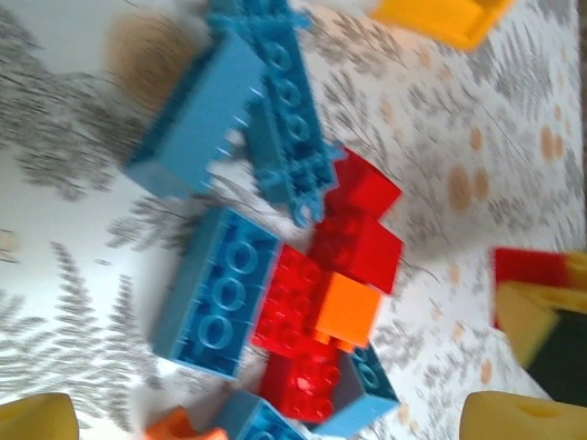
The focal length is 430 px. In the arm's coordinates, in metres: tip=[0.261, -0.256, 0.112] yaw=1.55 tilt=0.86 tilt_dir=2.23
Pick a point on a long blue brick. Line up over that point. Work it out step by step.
Long blue brick: pixel (208, 103)
Where the gripper would land: (113, 350)
Offset right in the picture ≈ 0.022 m
Offset up in the picture ≈ 0.092 m
Picture right, in the arm's axes = (cos(yaw), sin(yaw)) = (cos(1.55), sin(1.55)) = (0.021, 1.000)
Picture up, in the arm's axes = (-sin(yaw), cos(yaw)) = (-1.000, 0.021)
Move = offset right × picture right + offset up × picture up = 0.022 × (0.021, 1.000) + 0.092 × (-1.000, 0.021) = (-0.092, 0.024) m
Goal = tip + move = (0.261, -0.256) + (-0.092, 0.024) = (0.169, -0.232) m
Length of the move = √((-0.092)² + 0.024²) = 0.095 m
Lined up before moving (within 0.02 m)? 0.095 ≥ 0.02, so no
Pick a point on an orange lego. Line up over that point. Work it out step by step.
Orange lego: pixel (341, 318)
Where the gripper would land: (113, 350)
Offset right in the picture ≈ 0.098 m
Offset up in the picture ≈ 0.007 m
Picture right, in the arm's axes = (cos(yaw), sin(yaw)) = (cos(1.55), sin(1.55)) = (0.021, 1.000)
Picture up, in the arm's axes = (-sin(yaw), cos(yaw)) = (-1.000, 0.021)
Move = offset right × picture right + offset up × picture up = 0.098 × (0.021, 1.000) + 0.007 × (-1.000, 0.021) = (-0.005, 0.098) m
Goal = tip + move = (0.261, -0.256) + (-0.005, 0.098) = (0.256, -0.158) m
Length of the move = √((-0.005)² + 0.098²) = 0.098 m
Lined up before moving (within 0.02 m)? 0.098 ≥ 0.02, so no
